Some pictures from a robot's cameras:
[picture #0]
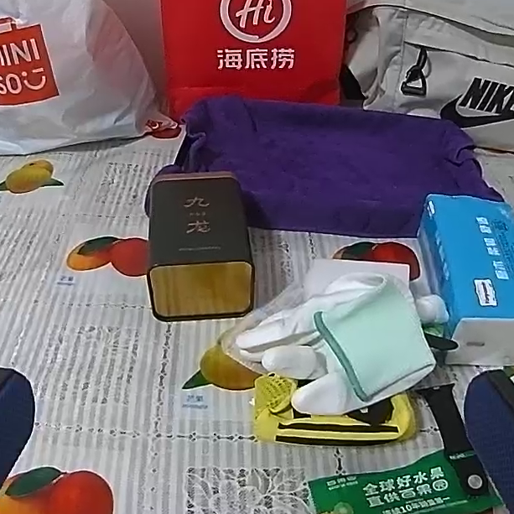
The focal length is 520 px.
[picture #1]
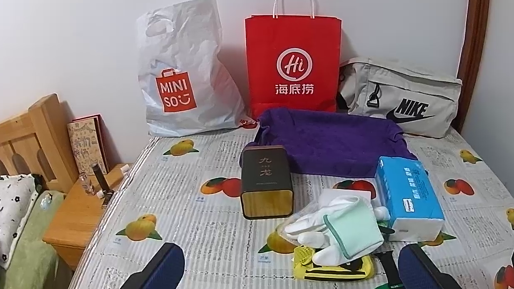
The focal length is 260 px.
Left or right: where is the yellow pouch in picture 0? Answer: Right
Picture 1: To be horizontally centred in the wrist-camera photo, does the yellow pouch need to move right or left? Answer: Left
